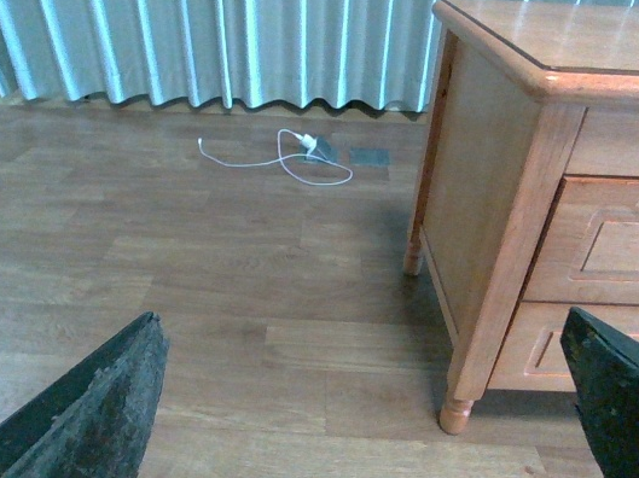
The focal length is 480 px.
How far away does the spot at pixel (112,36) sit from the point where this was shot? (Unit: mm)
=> The camera is 1496 mm from the spot at pixel (112,36).
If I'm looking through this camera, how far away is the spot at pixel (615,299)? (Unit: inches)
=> The spot at pixel (615,299) sits about 20.2 in away.
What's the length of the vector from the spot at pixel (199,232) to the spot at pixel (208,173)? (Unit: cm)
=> Best guess: 27.4 cm.
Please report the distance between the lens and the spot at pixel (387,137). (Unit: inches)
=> The camera is 61.5 in from the spot at pixel (387,137).
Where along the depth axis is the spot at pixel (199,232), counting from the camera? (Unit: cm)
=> About 105.6 cm.
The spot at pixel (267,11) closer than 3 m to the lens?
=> yes
